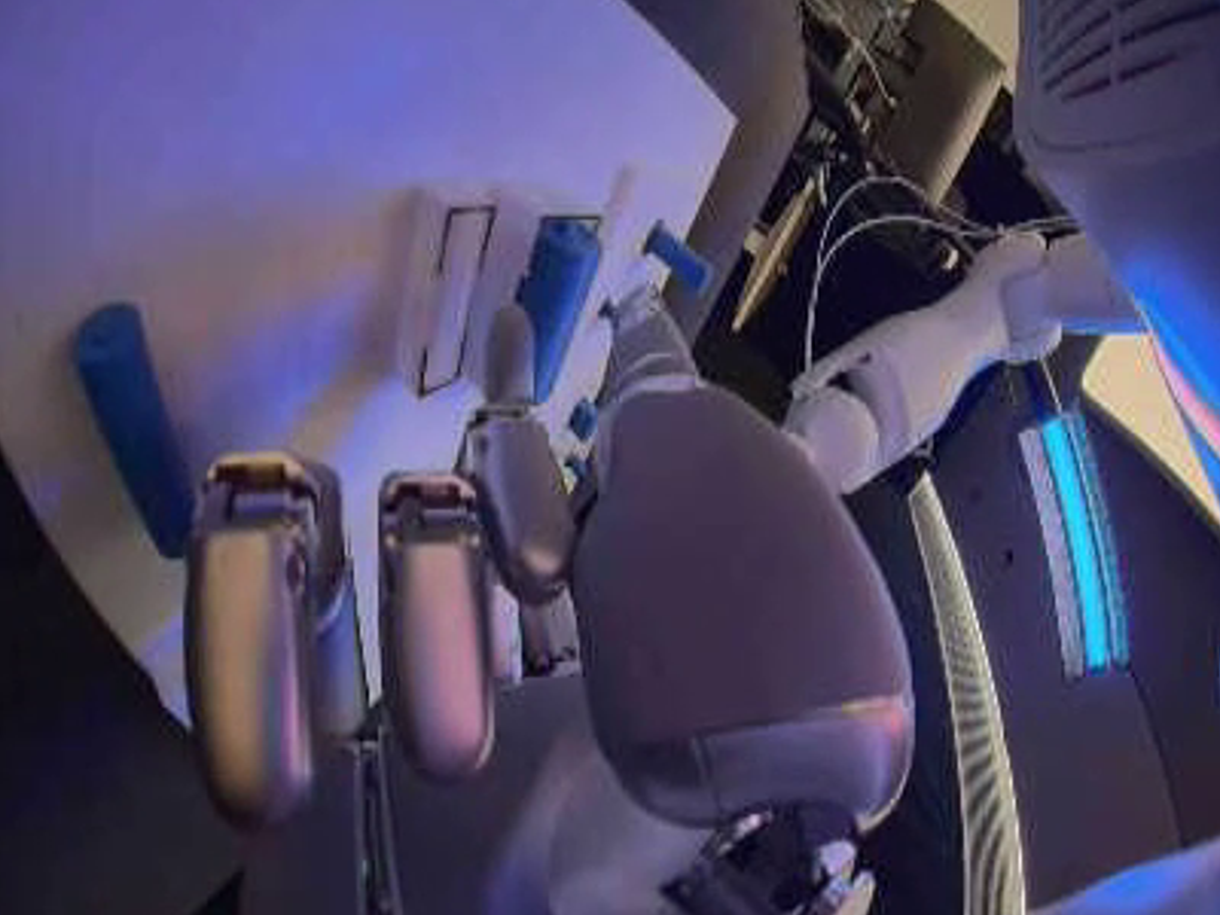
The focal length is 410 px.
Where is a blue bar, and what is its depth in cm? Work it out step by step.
Position in the image: (556, 297)
Edge pixels: (516, 292), (579, 314)
Size in pixels = sqrt((579 - 516)**2 + (314 - 292)**2) = 67 px
True size ~ 2.4 cm
Depth = focal length * true size / size in pixels = 410 * 2.4 / 67 = 14.7 cm
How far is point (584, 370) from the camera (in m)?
0.28
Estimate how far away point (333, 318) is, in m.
0.10
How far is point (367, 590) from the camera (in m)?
0.18
